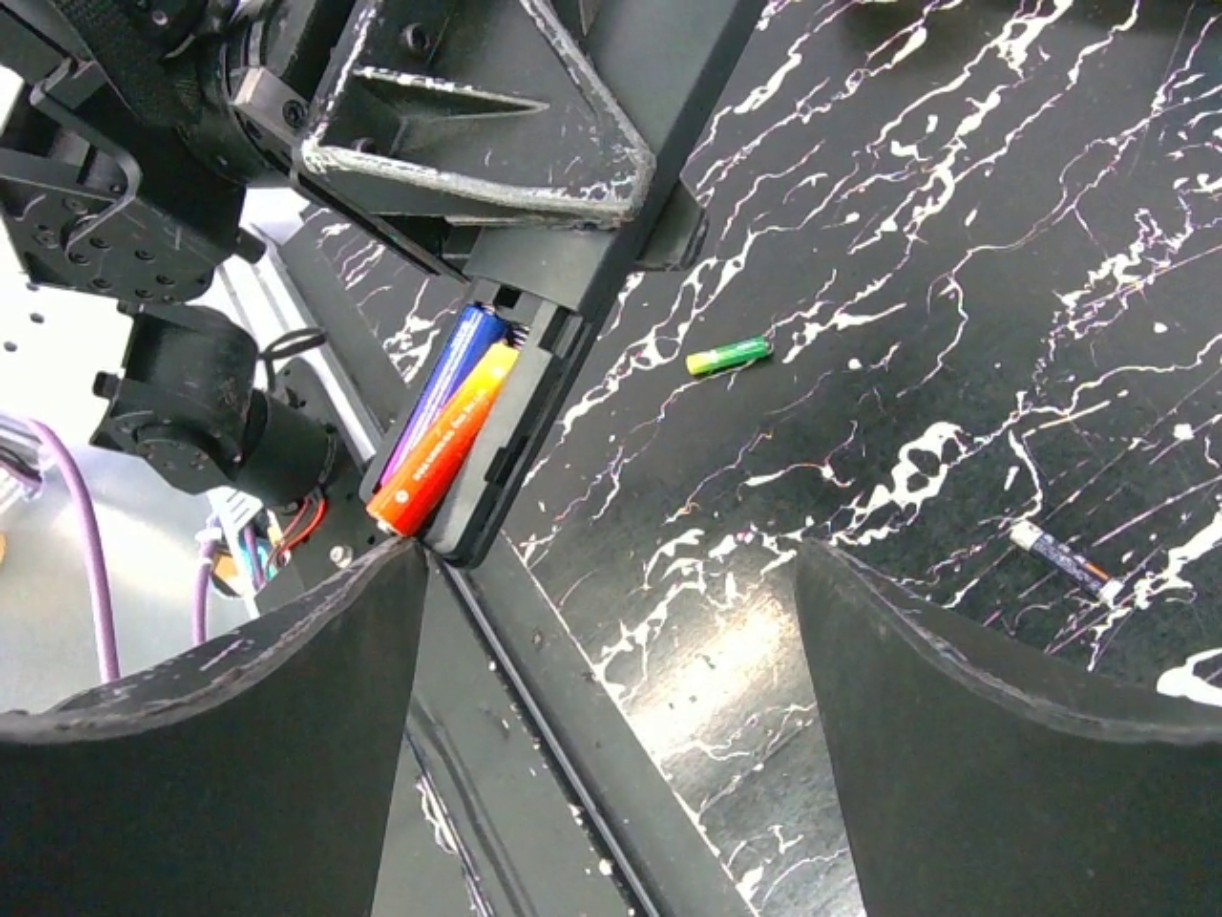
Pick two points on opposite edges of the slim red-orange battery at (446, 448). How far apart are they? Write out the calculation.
Actual span ≈ 4.0 cm
Opposite edges: (388, 523), (513, 364)
Span in the image = √((513 - 388)² + (523 - 364)²) = 202 px
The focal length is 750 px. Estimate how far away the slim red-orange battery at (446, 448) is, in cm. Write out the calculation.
Distance from the camera = focal length × actual span / span in the image = 750 × 4.0 / 202 = 14.9 cm
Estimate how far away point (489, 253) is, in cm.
15.9
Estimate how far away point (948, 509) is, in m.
0.32
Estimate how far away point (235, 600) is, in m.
0.49
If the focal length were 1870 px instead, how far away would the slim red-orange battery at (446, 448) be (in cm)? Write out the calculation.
Distance from the camera = focal length × actual span / span in the image = 1870 × 4.0 / 202 = 37.0 cm
